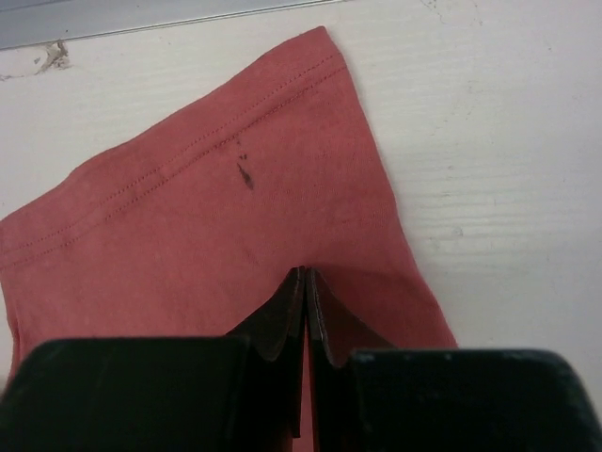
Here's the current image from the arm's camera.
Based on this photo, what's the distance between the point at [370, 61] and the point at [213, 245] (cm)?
9.9cm.
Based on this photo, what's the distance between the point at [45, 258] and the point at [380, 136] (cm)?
16.5cm.
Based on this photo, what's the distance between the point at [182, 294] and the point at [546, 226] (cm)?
15.0cm.
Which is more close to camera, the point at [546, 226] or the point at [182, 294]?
The point at [546, 226].
